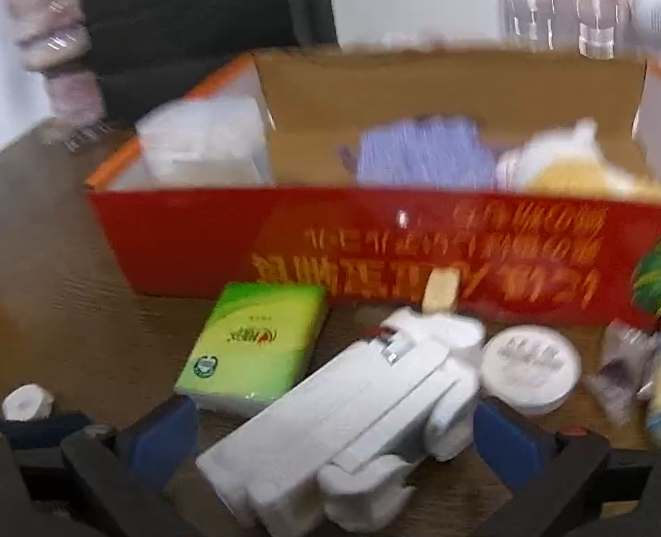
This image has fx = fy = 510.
farther object (the round white tin at (x=531, y=362) | the vase at (x=50, y=24)): the vase
pixel (x=370, y=458) depth: 0.145 metres
estimated depth of the crumpled wrapper at (x=620, y=372): 0.176 metres
the small white cap at (x=26, y=403) distance from lens: 0.206 metres
camera-to-pixel (x=134, y=361) distance: 0.235 metres
the vase at (x=50, y=24) distance from the small white cap at (x=26, y=403): 0.471 metres
